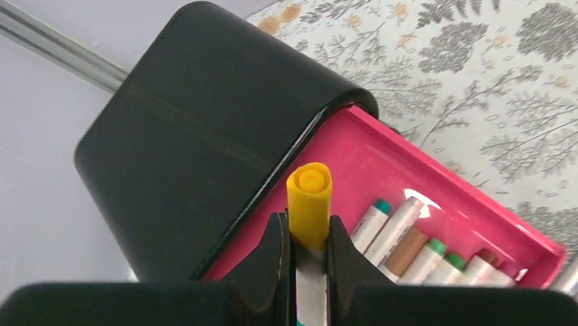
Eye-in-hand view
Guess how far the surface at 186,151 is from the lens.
around 270 millimeters
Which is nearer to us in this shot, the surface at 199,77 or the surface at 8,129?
the surface at 199,77
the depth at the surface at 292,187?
around 110 millimeters
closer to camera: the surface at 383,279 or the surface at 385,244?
the surface at 383,279
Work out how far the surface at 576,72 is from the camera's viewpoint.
around 321 millimeters
